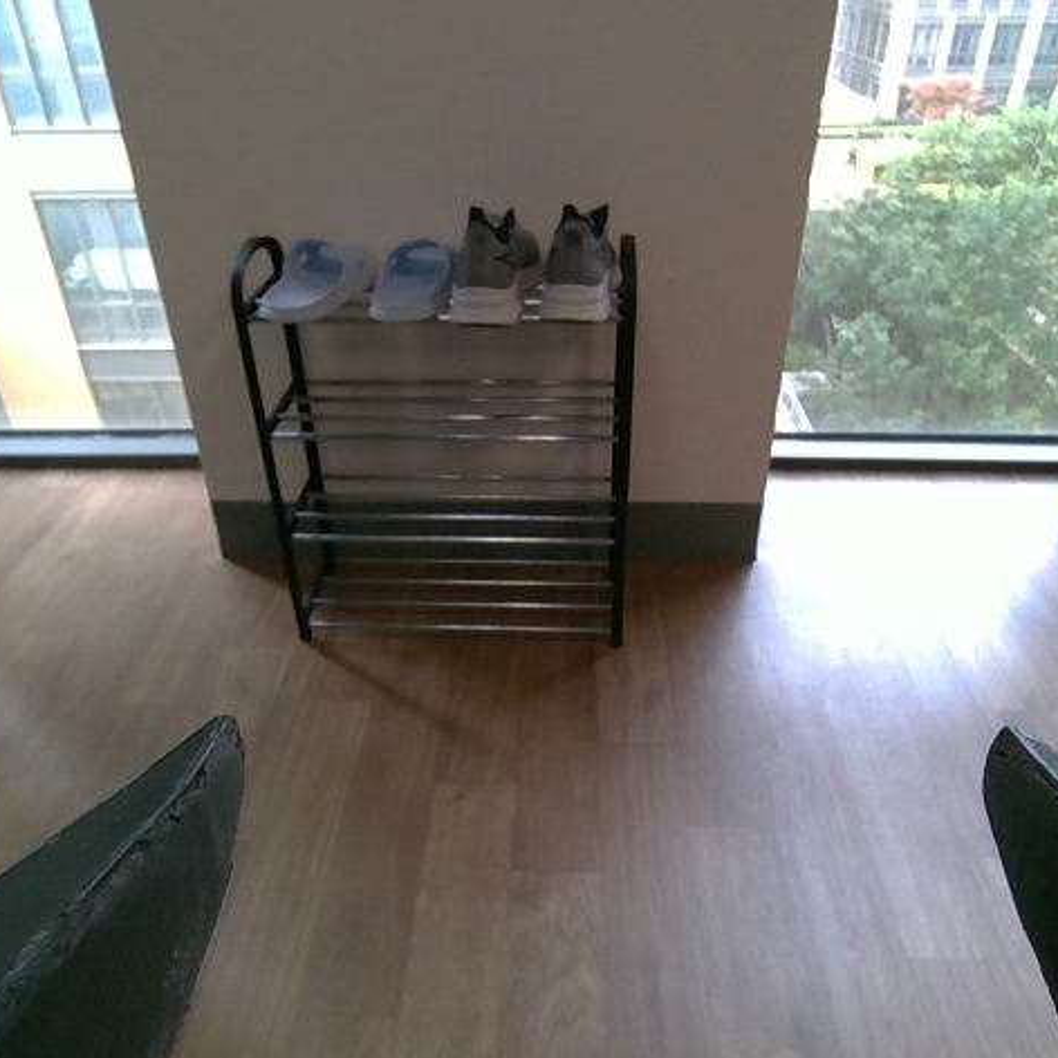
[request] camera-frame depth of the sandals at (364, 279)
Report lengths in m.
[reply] ~1.228m
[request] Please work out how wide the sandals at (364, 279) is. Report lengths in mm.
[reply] ~123mm
